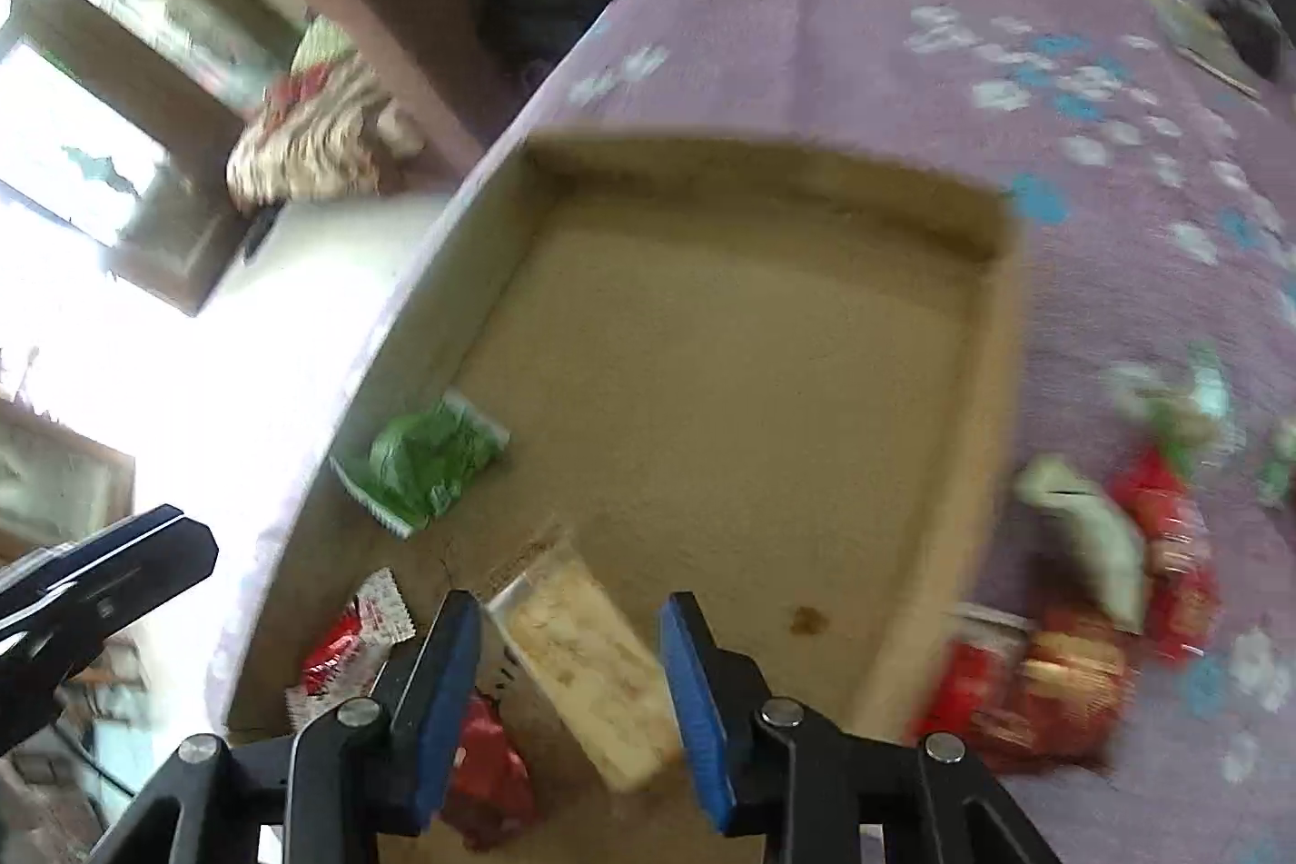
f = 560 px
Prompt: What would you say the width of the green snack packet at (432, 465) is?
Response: Just about 4 centimeters.

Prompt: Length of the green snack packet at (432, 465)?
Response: It comes to about 6 centimeters.

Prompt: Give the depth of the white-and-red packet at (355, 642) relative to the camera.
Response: I'd say 20 centimeters.

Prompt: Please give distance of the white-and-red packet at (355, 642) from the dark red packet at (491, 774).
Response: Roughly 8 centimeters.

